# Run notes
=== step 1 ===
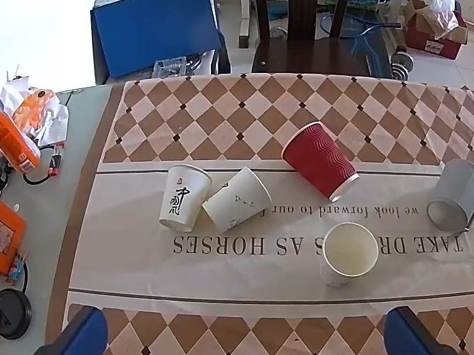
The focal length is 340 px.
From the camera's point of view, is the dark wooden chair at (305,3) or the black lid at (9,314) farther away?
dark wooden chair
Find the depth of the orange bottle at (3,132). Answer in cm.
51.8
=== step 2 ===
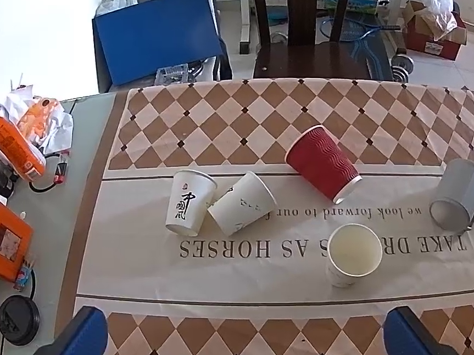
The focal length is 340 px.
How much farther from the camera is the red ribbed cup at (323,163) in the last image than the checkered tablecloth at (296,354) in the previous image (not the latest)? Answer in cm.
7.9
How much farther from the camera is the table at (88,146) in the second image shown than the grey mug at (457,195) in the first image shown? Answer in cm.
21.6
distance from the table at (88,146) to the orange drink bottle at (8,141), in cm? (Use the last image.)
18.9
